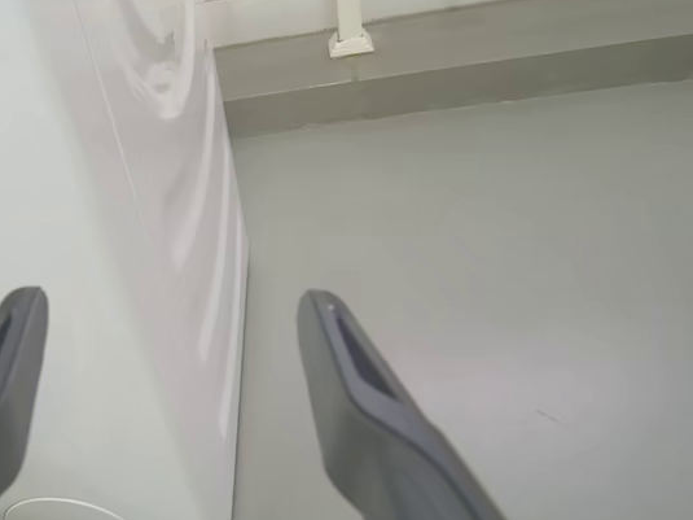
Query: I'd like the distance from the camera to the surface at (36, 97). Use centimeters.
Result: 22 cm
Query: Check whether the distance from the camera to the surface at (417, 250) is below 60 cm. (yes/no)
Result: no
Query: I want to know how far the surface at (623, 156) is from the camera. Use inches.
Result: 34 in
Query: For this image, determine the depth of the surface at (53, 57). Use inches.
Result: 9 in
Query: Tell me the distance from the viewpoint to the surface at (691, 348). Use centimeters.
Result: 65 cm
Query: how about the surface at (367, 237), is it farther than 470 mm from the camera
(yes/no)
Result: yes
